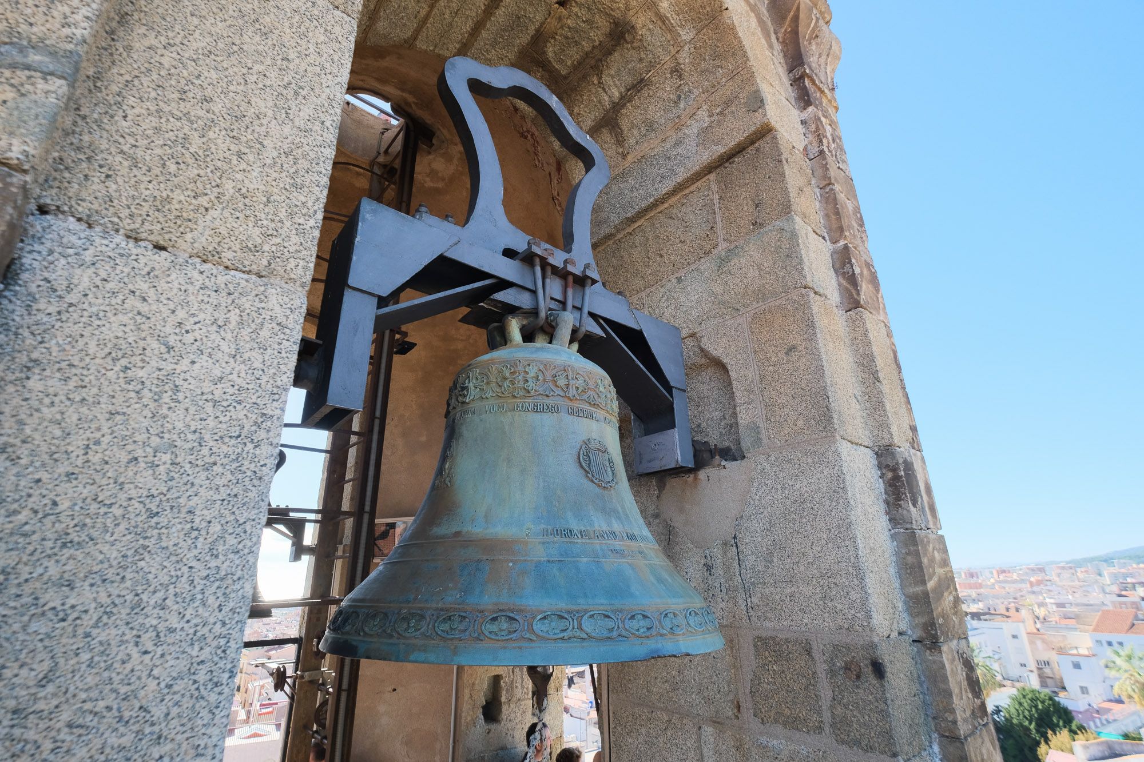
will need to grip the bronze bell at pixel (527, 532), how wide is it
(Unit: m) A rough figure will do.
0.9

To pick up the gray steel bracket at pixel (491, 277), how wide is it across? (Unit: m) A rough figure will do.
1.1

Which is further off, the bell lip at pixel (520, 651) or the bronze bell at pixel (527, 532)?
bronze bell

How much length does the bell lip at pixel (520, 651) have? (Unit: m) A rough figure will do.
0.9

